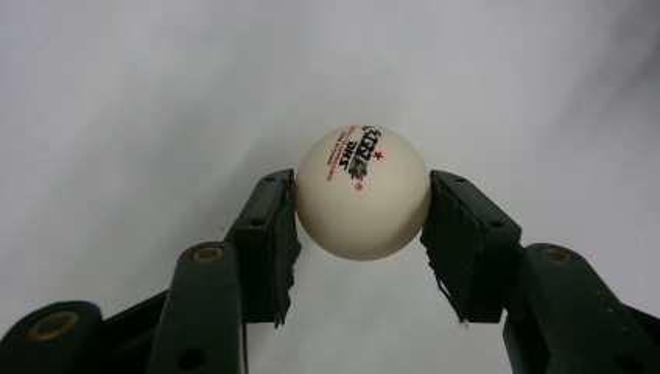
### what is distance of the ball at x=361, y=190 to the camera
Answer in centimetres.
8.5 centimetres.

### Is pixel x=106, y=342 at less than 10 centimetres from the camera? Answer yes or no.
Yes.

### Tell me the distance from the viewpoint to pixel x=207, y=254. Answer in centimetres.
7.1 centimetres.

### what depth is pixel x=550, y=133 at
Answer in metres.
0.188 metres.

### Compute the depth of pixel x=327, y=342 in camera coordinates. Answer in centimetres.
17.4 centimetres.

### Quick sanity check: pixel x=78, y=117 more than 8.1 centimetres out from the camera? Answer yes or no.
Yes.

